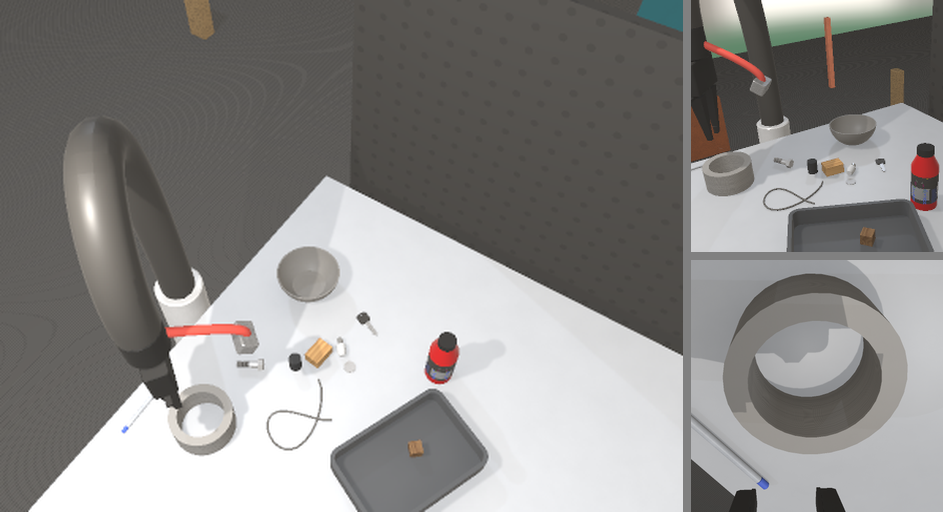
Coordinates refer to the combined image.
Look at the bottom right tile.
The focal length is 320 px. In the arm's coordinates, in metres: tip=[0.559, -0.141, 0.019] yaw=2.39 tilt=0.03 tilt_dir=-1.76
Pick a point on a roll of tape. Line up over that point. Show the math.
Roll of tape: pixel (832, 409)
Where the gripper would land: (785, 381)
Offset right in the picture ≈ 0.032 m
Offset up in the picture ≈ -0.011 m
Picture right, in the arm's axes = (cos(yaw), sin(yaw)) = (cos(2.39), sin(2.39)) = (-0.731, 0.683)
Picture up, in the arm's axes = (-sin(yaw), cos(yaw)) = (-0.683, -0.731)
Move = offset right · picture right + offset up · picture up = 0.032 · (-0.731, 0.683) + (-0.011) · (-0.683, -0.731) = (-0.016, 0.030) m
Target = tip + move = (0.559, -0.141) + (-0.016, 0.030) = (0.543, -0.111) m
Length of the move = √((-0.016)² + 0.030²) = 0.034 m
Lined up before the move (within 0.02 m)? 0.034 ≥ 0.02, so no
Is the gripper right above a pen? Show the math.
Pen: pixel (720, 446)
Where the gripper would land: (785, 381)
Offset right in the picture ≈ -0.054 m
Offset up in the picture ≈ -0.057 m
Picture right, in the arm's axes = (cos(yaw), sin(yaw)) = (cos(2.39), sin(2.39)) = (-0.731, 0.683)
Picture up, in the arm's axes = (-sin(yaw), cos(yaw)) = (-0.683, -0.731)
Move = offset right · picture right + offset up · picture up = -0.054 · (-0.731, 0.683) + (-0.057) · (-0.683, -0.731) = (0.078, 0.005) m
Target = tip + move = (0.559, -0.141) + (0.078, 0.005) = (0.637, -0.136) m
Length of the move = √(0.078² + 0.005²) = 0.078 m
Lined up (within 0.02 m)? 0.078 ≥ 0.02, so no
